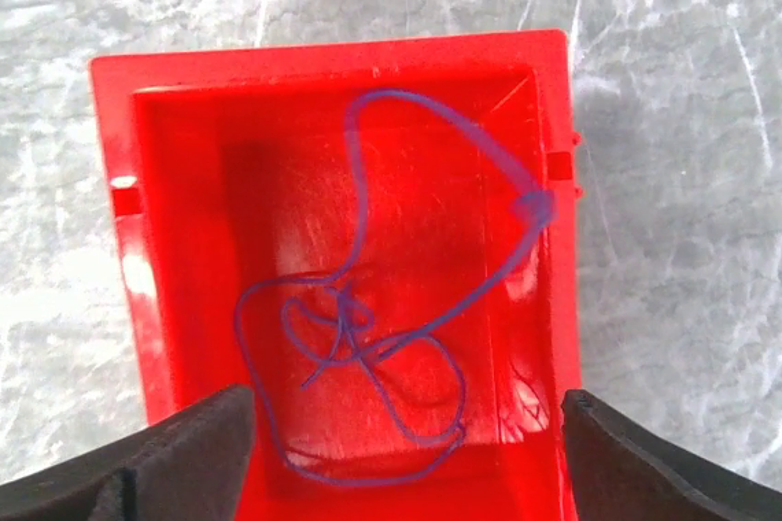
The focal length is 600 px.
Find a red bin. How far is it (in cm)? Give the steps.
Pixel: (221, 121)
Opposite edges: (135, 329), (575, 303)
Size in the image = sqrt((575 - 135)**2 + (329 - 303)**2) = 441 px
True size ~ 11.8 cm
Depth = focal length * true size / size in the image = 600 * 11.8 / 441 = 16.1 cm
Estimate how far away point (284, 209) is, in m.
0.226
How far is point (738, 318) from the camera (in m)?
0.254
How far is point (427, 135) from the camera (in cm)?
22.7
